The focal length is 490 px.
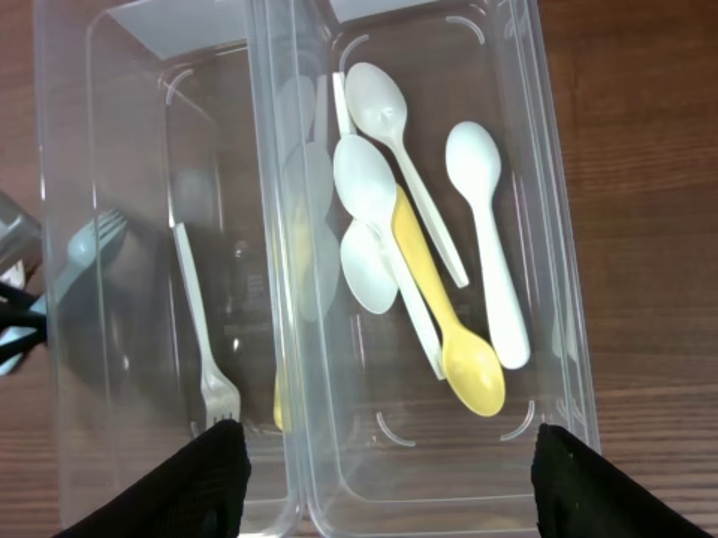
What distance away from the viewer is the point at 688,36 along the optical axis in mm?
289

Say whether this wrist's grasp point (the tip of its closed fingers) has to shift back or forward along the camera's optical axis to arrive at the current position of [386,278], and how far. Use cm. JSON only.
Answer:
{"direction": "forward", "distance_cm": 21.0}

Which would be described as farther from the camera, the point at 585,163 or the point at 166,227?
the point at 166,227

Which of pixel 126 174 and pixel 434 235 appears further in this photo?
pixel 126 174

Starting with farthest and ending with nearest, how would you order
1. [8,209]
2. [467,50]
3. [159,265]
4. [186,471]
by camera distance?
1. [159,265]
2. [467,50]
3. [8,209]
4. [186,471]

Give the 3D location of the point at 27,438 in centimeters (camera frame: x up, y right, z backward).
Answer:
(-12.7, -24.8, -37.8)

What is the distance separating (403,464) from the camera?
1.020 feet

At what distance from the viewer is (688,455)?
27.2 centimetres

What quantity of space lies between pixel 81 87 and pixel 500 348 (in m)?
0.371

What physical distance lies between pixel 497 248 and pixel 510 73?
118 mm

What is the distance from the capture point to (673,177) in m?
0.285

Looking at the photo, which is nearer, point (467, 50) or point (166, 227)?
point (467, 50)

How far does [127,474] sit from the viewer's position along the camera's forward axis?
34.4cm

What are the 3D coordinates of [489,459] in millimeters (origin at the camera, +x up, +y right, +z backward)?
(-119, 82, -299)

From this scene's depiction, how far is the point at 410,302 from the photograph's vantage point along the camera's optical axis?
0.300 m

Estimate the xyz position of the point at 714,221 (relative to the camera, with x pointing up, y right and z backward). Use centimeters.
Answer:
(2.9, 21.5, -27.8)

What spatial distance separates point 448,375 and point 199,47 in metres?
0.287

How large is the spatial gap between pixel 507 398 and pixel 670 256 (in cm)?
13.2

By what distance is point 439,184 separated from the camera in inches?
12.56

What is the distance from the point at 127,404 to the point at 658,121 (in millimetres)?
397

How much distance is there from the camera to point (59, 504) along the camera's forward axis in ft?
1.203

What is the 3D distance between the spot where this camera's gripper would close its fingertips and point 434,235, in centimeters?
21.9

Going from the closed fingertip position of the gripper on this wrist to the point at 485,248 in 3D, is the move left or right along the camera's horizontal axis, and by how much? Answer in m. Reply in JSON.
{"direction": "right", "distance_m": 0.073}

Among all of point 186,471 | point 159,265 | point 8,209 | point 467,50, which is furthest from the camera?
point 159,265

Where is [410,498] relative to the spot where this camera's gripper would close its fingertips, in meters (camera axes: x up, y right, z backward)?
(-0.112, 0.028, -0.213)

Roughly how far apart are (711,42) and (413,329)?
259mm

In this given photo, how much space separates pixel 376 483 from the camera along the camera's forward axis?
1.031ft
